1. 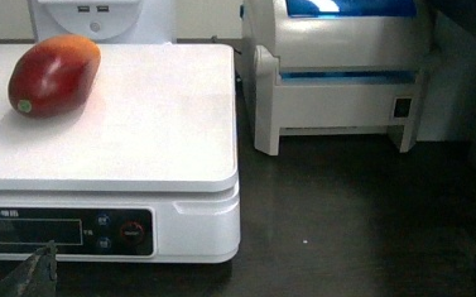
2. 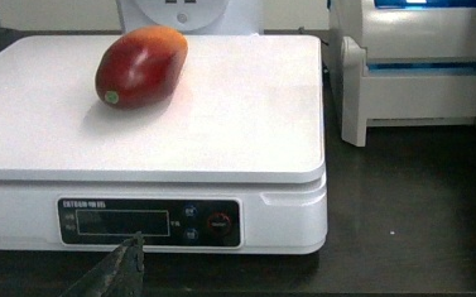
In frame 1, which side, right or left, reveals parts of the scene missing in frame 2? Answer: right
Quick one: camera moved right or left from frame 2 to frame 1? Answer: right
